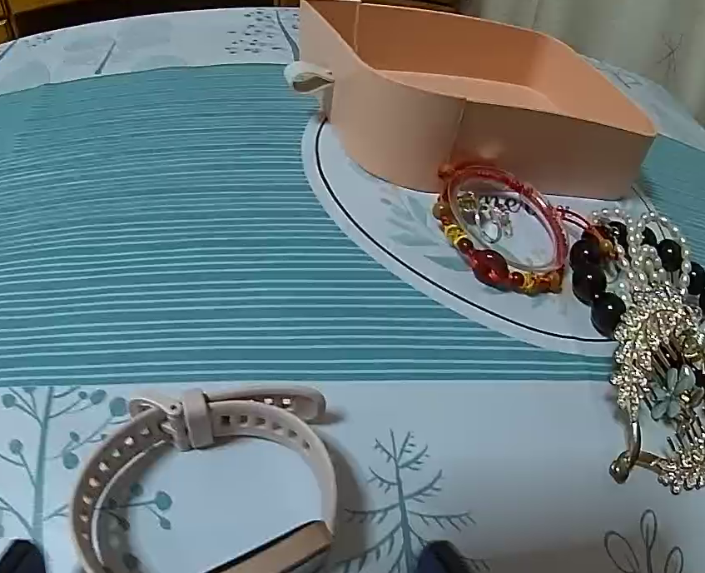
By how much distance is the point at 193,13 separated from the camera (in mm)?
372

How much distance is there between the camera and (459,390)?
159 millimetres

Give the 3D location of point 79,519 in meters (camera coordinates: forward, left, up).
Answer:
(0.100, 0.064, -0.054)

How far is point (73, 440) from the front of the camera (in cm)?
12.5

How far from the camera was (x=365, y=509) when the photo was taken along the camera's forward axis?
0.419 ft

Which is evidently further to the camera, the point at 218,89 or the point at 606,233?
the point at 218,89

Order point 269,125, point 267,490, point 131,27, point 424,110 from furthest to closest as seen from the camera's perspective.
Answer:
point 131,27, point 269,125, point 424,110, point 267,490

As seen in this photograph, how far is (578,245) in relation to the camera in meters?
0.206

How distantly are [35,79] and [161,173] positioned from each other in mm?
169

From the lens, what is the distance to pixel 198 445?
0.129m

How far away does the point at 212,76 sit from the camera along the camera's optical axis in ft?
0.931

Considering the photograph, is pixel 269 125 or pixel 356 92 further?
pixel 269 125

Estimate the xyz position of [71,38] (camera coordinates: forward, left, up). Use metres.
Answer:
(0.333, 0.201, 0.213)

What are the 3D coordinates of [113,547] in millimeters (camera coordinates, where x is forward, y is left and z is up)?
(108, 60, -66)

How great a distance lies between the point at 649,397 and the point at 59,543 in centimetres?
20.4

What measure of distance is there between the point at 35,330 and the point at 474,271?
6.27 inches

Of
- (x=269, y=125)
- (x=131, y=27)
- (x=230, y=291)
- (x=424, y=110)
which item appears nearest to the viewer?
(x=230, y=291)

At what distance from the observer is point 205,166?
0.218 metres

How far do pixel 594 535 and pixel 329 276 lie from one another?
124 mm

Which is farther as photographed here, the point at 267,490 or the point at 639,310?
the point at 639,310

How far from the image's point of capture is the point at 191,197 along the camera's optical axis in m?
0.202

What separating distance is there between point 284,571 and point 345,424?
0.178ft
